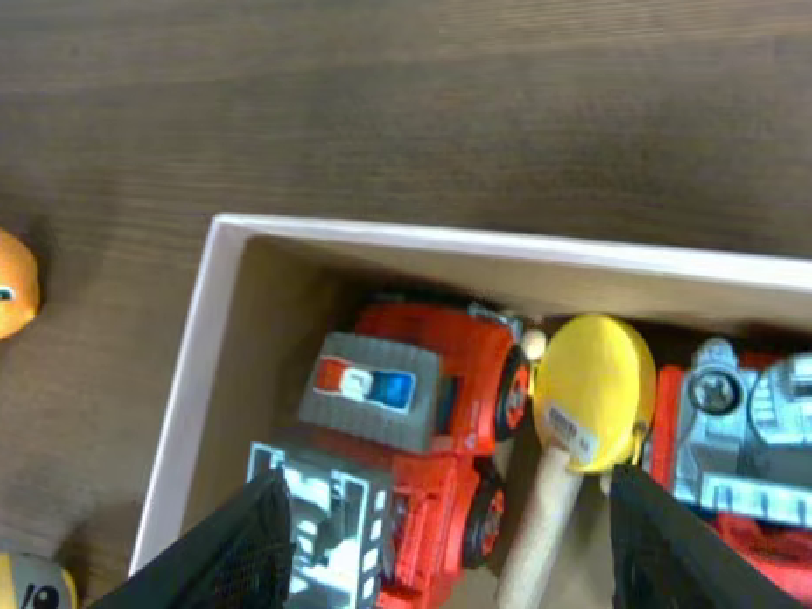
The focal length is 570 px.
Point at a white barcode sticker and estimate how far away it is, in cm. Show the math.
Location: (573, 434)
Edge pixels: (548, 411), (593, 456)
Size in the image = sqrt((593 - 548)^2 + (456 - 411)^2) = 64 px
Actual size: about 2.1 cm
Depth = focal length * actual size / size in the image = 570 * 2.1 / 64 = 18.7 cm
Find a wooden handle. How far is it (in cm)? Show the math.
Location: (531, 559)
Edge pixels: (520, 525), (561, 539)
Size in the image = sqrt((561 - 520)^2 + (539 - 525)^2) = 43 px
Actual size: about 1.4 cm
Depth = focal length * actual size / size in the image = 570 * 1.4 / 43 = 18.6 cm
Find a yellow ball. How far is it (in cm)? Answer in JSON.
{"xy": [9, 581], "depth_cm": 24.1}
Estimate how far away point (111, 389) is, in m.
0.295
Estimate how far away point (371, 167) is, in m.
0.263
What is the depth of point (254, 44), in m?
0.308
